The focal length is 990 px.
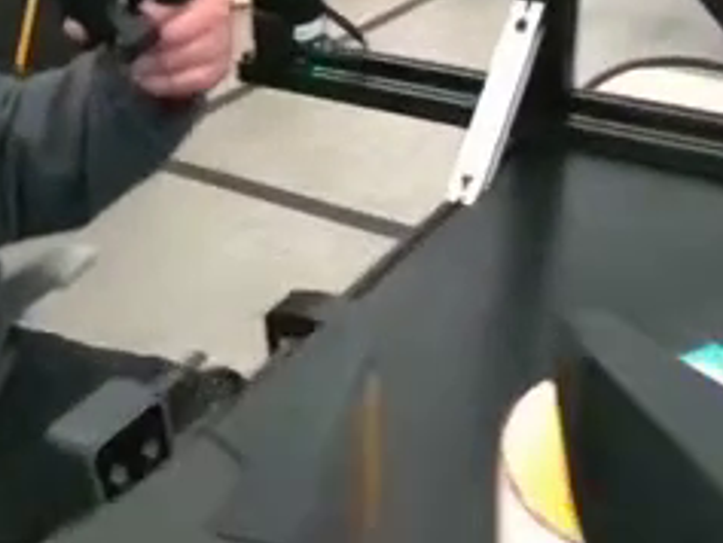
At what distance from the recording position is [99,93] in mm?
688

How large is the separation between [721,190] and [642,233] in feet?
0.262

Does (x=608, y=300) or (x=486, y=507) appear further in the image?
(x=608, y=300)

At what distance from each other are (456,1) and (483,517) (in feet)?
10.210

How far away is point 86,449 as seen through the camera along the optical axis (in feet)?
1.258

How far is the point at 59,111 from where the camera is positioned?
2.325ft

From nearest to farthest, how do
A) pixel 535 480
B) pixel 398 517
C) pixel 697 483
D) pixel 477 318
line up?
pixel 697 483, pixel 535 480, pixel 398 517, pixel 477 318

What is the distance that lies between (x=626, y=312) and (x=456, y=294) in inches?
3.55

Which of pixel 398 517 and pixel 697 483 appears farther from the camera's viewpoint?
pixel 398 517

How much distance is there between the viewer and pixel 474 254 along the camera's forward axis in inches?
22.57

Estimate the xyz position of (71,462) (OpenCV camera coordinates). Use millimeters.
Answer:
(-112, 73, 390)

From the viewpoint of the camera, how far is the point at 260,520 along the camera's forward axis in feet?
0.207

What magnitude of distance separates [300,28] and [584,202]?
11.80 inches

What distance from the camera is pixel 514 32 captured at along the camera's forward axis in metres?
0.657

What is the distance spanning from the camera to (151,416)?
0.405 m

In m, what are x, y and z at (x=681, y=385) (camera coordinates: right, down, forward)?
(0.027, 0.010, 0.084)

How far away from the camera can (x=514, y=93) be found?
2.118 ft

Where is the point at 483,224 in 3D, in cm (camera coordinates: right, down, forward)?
(7.4, -3.0, 60.4)

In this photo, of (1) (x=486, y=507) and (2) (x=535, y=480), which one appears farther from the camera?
(1) (x=486, y=507)

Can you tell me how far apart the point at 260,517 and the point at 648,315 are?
48.1cm

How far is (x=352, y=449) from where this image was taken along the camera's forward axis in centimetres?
8.3

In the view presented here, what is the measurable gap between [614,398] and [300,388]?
27mm

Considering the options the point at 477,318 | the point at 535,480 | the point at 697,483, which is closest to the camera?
the point at 697,483
